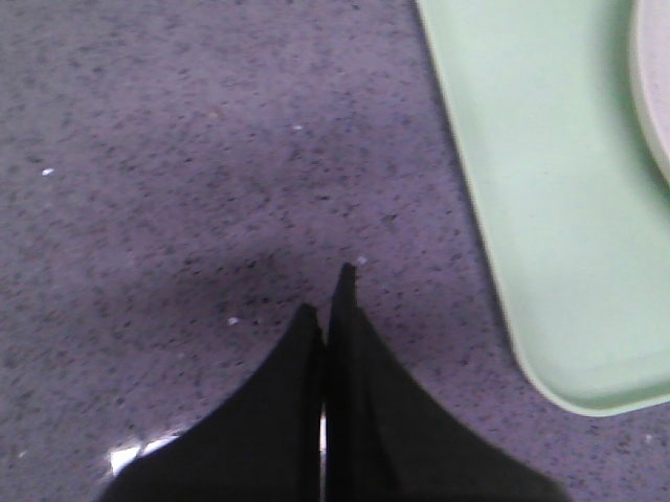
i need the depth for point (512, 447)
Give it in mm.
226
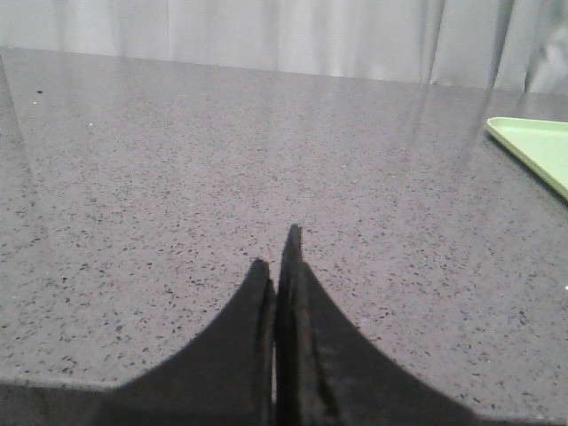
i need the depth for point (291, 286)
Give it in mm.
105
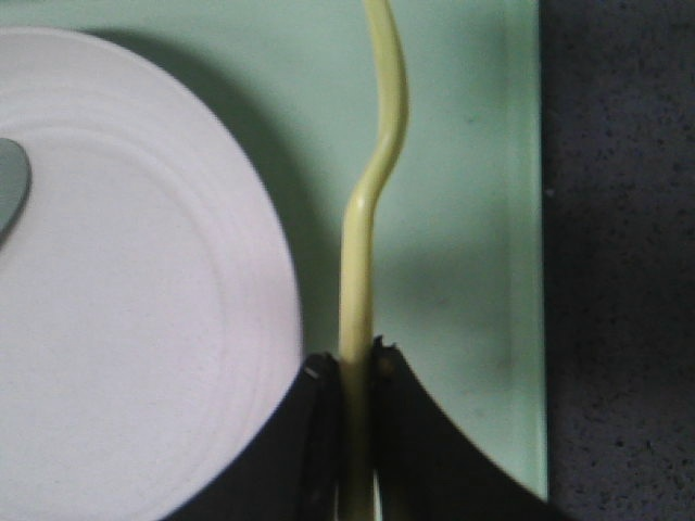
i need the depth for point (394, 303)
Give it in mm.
189
